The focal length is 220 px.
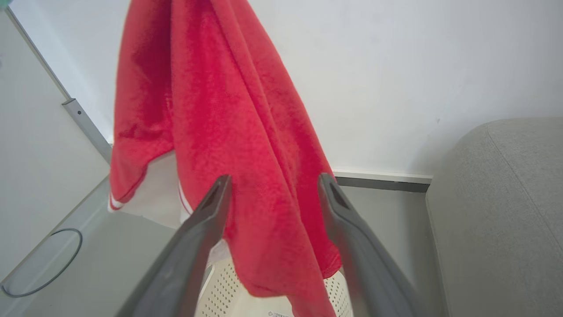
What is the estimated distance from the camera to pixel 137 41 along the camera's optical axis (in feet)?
0.358

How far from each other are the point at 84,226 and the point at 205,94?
1013 millimetres

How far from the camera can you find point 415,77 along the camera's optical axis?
480 millimetres

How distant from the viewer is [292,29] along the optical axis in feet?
1.591

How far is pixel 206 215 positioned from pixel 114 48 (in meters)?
0.839

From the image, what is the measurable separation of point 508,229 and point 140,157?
419 mm

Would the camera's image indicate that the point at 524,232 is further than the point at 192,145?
Yes

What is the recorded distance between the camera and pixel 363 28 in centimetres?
44.8

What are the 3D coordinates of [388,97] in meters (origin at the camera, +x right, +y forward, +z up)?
(0.260, 0.526, 0.190)

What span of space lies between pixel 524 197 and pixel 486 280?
124 millimetres

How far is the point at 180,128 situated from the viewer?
0.401 feet

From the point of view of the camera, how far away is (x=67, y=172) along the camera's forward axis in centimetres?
72.5

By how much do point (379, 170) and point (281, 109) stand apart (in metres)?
0.610

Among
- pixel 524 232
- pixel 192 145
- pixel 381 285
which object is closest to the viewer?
pixel 381 285

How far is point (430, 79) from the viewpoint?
0.474 meters

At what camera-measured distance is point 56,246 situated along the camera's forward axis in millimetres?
712

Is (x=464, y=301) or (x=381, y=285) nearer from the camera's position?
(x=381, y=285)

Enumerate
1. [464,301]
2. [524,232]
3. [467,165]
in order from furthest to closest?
[467,165] > [464,301] > [524,232]

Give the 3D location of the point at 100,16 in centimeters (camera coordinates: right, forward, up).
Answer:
(-52.1, 58.2, 45.5)

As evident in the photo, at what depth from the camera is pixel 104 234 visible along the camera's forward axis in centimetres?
75.8

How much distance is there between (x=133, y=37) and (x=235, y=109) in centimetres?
6.3

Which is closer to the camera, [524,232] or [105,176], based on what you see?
[524,232]

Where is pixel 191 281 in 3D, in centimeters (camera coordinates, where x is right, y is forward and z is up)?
(-2.8, 6.6, -3.3)
